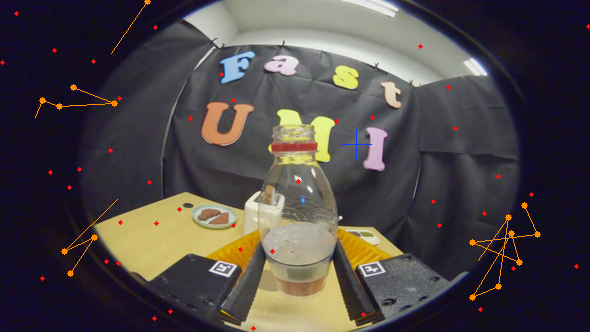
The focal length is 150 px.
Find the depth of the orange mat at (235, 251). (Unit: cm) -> I'd estimate 9.1 cm.
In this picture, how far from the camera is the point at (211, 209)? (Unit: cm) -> Somewhere near 59.6 cm.
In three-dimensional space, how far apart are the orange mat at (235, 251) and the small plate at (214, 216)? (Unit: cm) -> I'd say 58.2 cm.
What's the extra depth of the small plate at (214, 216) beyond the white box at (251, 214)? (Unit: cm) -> Just about 11.6 cm.
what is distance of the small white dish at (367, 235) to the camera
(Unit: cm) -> Depth: 60.4 cm.
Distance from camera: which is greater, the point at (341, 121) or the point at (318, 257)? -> The point at (341, 121) is further away.
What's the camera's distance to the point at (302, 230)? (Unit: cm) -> Its depth is about 9.1 cm.
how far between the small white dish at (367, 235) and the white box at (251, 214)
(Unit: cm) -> Just about 53.5 cm.
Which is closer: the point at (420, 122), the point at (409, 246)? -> the point at (409, 246)
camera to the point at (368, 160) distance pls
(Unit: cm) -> The point at (368, 160) sits about 84.5 cm away.
